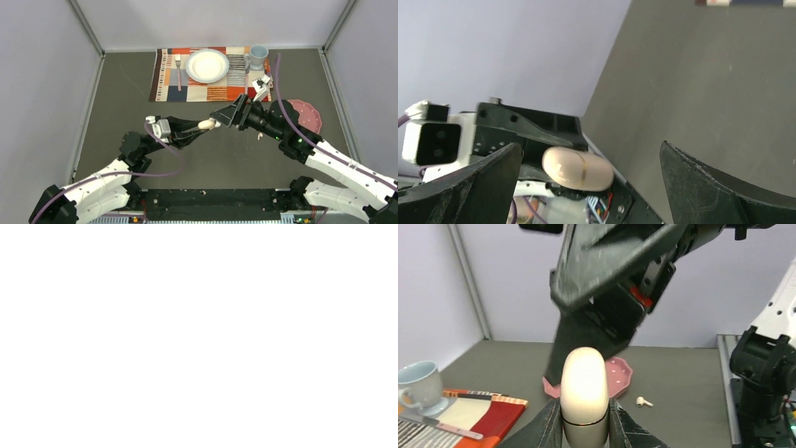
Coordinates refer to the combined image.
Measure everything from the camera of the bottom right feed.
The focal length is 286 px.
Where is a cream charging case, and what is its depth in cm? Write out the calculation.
Position in the image: (584, 388)
Endpoints: (560, 401), (609, 401)
Span in the image = 609 − 560 = 49 px
Actual span ≈ 2.2 cm
Depth = focal length × actual span ÷ span in the image = 286 × 2.2 ÷ 49 = 12.8 cm
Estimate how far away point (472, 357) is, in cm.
82.1
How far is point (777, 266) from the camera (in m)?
0.632
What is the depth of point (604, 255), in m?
0.142
